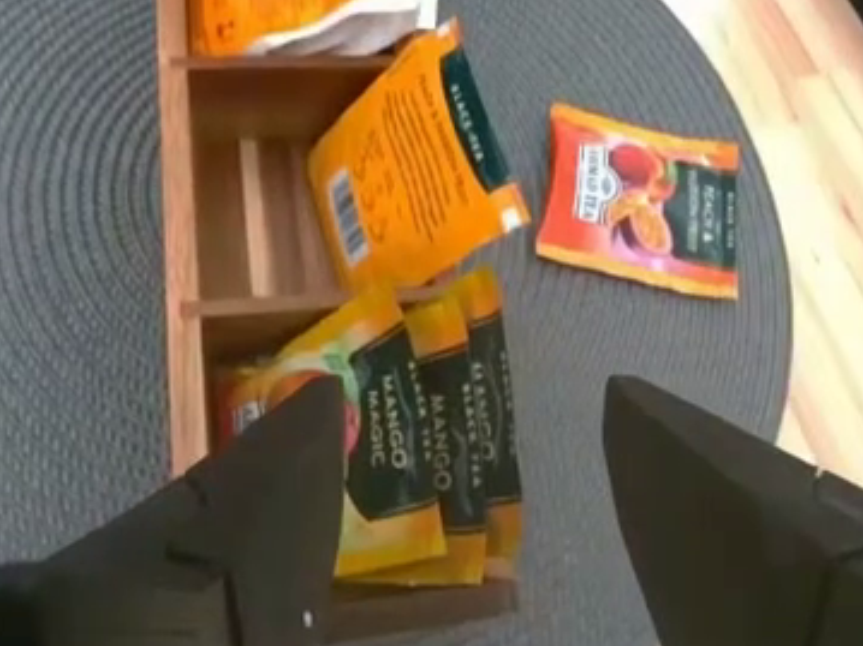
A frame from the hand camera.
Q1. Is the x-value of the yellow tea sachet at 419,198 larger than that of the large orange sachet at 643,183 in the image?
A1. No

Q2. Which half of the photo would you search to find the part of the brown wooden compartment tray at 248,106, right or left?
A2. Left

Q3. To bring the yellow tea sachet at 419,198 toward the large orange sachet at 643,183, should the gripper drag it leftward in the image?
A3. No

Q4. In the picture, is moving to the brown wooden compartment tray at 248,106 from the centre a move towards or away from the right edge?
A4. Away from

